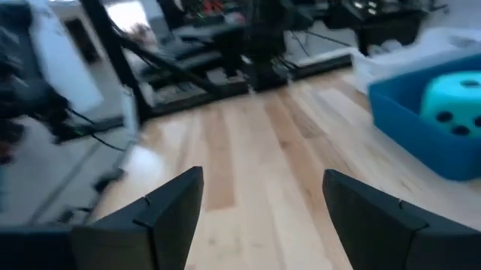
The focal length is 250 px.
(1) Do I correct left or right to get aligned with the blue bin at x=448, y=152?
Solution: right
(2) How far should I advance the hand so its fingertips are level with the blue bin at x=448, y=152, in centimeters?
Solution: 14.7
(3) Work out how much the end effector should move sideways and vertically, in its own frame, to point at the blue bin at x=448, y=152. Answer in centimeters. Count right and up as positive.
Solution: (21.6, -5.4)
